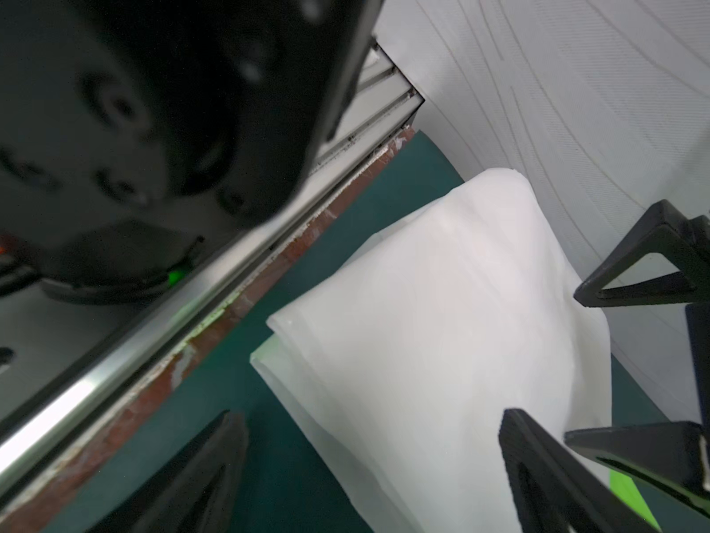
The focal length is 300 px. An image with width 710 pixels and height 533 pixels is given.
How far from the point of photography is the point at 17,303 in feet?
0.363

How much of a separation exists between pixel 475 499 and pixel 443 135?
31.4cm

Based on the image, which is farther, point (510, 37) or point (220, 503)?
point (510, 37)

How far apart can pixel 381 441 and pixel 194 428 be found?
81 millimetres

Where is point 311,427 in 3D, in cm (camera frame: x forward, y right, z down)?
(14.4, -2.0, 7.2)

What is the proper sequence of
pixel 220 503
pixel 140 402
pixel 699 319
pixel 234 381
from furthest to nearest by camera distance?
pixel 699 319 > pixel 234 381 > pixel 140 402 > pixel 220 503

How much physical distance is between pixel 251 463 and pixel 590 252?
1.225 feet

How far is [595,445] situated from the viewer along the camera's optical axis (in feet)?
0.559

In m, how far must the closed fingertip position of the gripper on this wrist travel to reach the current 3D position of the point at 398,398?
0.059

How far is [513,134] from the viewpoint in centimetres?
29.8

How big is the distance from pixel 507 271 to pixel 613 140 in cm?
16.3

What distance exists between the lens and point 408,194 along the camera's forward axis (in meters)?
0.279

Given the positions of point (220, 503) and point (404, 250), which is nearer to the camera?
point (220, 503)

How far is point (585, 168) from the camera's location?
0.924ft

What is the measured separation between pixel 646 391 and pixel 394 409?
429mm

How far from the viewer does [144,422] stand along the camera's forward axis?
4.65 inches

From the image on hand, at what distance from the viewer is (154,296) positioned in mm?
134

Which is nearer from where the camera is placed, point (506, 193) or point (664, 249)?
point (664, 249)

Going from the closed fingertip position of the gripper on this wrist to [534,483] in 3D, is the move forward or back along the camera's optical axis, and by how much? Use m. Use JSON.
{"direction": "back", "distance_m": 0.019}

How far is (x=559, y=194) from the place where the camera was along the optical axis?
30.7 cm

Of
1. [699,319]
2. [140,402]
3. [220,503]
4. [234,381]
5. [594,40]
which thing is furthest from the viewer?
[594,40]

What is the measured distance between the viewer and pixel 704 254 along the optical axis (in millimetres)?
160

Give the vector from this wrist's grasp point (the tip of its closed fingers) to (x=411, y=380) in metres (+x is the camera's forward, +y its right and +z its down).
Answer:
(0.060, 0.026, 0.006)

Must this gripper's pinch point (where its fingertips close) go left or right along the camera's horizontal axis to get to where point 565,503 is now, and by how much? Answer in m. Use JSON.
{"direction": "right", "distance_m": 0.042}

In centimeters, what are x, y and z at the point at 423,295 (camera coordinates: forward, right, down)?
(18.0, 4.2, 1.6)

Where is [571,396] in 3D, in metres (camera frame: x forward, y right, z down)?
(0.212, 0.156, 0.087)

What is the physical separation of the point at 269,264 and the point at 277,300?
0.021 meters
